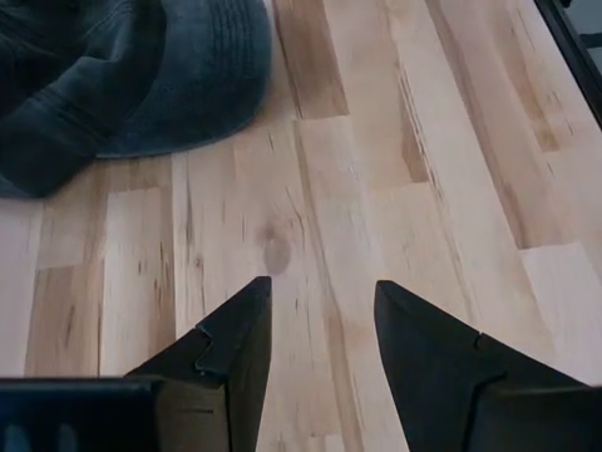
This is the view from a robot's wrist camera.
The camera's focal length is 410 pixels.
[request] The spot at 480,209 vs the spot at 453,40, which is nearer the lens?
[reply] The spot at 480,209
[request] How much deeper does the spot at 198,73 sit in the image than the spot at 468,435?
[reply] About 21.7 cm
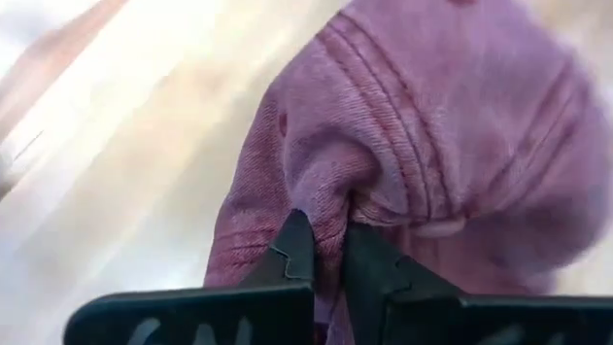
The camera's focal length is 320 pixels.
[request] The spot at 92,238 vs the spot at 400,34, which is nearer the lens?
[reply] The spot at 400,34
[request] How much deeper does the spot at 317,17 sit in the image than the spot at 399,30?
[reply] About 10.3 cm
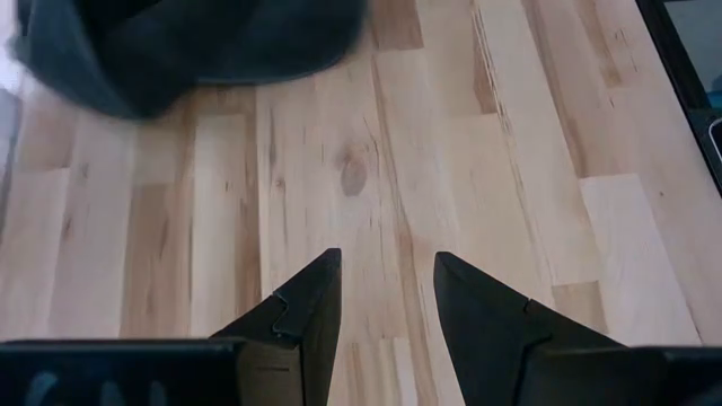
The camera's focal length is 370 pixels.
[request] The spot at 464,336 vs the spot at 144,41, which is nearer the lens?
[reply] The spot at 464,336
